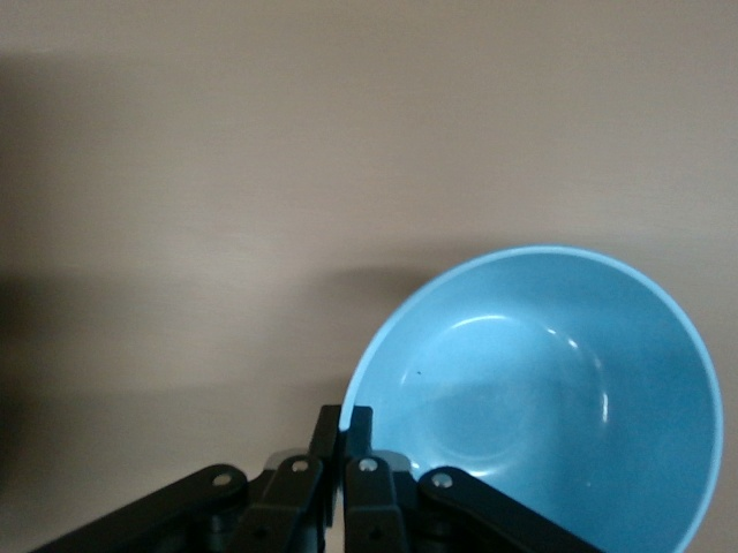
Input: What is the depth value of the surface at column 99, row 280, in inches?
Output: 8.7
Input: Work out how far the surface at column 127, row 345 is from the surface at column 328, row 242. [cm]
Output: 11.3
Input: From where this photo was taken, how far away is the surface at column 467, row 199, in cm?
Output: 22.8
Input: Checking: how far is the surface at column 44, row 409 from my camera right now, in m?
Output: 0.222
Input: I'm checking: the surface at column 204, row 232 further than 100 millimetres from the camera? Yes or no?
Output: yes
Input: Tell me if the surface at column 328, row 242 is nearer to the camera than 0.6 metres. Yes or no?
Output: yes
